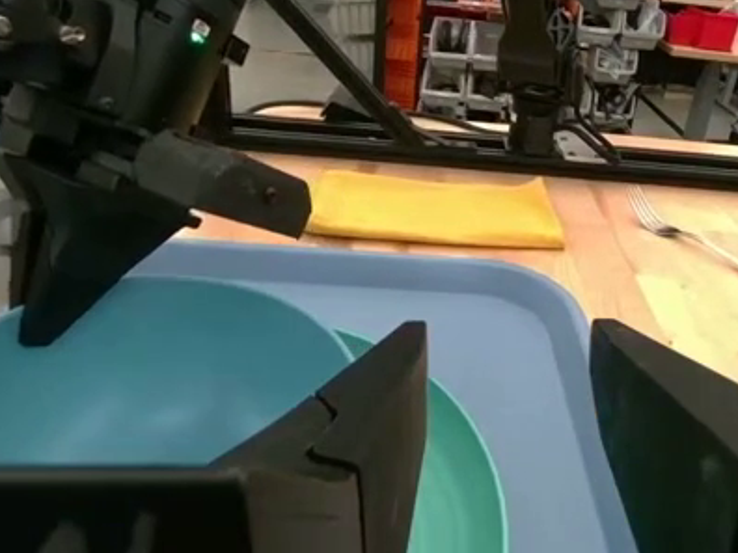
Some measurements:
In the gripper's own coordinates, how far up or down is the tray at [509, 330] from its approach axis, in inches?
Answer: Down 5.7 inches
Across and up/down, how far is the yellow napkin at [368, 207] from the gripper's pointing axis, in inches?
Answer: Left 3.3 inches, then down 4.2 inches
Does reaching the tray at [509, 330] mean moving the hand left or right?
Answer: Right
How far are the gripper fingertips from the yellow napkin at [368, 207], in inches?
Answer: 17.5 inches
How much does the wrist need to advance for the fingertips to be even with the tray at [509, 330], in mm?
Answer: 265 millimetres
